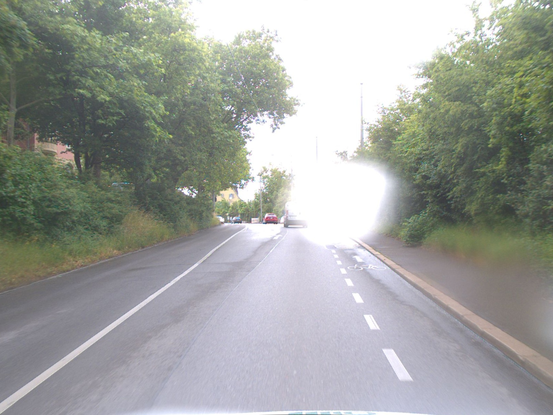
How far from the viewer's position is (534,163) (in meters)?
11.7

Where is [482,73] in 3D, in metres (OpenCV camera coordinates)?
(5.17, -3.19, 13.74)

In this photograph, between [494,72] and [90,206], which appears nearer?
[494,72]

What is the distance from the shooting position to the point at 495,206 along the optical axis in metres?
13.3

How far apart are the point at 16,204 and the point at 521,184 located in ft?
42.0

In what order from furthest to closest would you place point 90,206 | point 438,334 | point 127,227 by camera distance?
point 127,227 → point 90,206 → point 438,334

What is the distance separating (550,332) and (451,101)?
9.42 metres

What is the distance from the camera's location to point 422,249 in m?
17.7

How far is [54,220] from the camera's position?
1668 cm

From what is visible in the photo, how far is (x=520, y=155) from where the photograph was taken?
12.2m

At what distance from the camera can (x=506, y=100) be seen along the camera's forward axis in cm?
1149

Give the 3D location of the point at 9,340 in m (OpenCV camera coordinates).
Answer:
(-3.34, 1.59, 7.18)

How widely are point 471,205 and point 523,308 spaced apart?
770cm

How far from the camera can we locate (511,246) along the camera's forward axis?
1141 cm

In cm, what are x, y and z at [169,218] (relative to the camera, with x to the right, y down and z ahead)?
(-605, 57, 3196)

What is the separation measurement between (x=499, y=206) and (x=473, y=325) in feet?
23.0

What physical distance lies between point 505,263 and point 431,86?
19.2 feet

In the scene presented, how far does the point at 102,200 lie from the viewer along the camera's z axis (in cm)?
1991

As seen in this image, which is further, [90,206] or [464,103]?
[90,206]

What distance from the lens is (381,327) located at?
7.22 meters

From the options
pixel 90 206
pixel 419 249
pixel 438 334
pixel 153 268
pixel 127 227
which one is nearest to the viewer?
pixel 438 334

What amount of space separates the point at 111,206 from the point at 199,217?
1969 cm

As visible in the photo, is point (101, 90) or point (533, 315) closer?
point (533, 315)
